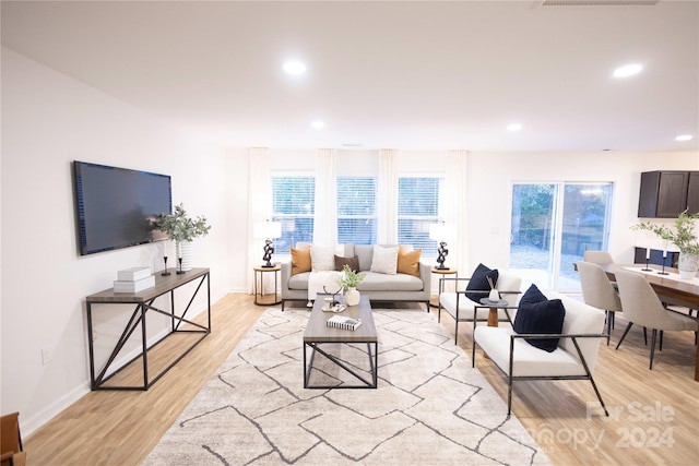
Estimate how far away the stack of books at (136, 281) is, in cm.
282.4
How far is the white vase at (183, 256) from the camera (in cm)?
384.2
